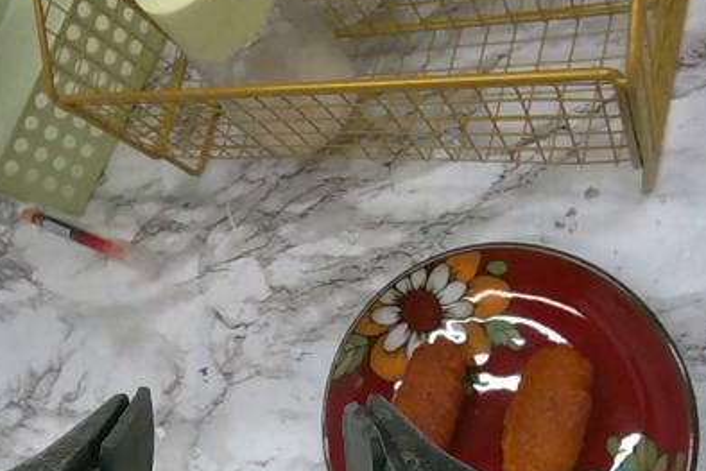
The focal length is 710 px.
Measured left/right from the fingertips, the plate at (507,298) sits 11.0 centimetres right.
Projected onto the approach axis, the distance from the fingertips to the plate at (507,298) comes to 13.1 centimetres.
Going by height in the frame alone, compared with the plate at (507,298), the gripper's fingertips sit lower.
